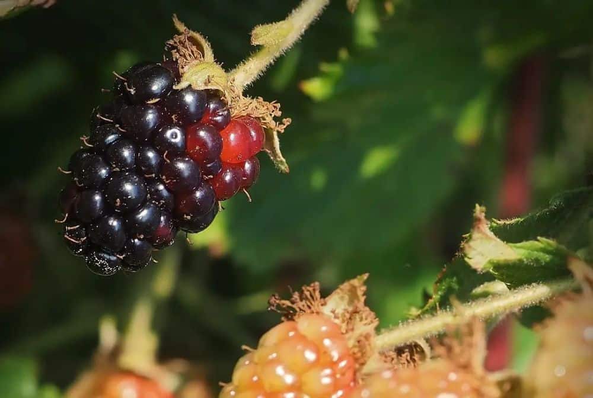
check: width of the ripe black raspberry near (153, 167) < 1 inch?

Yep

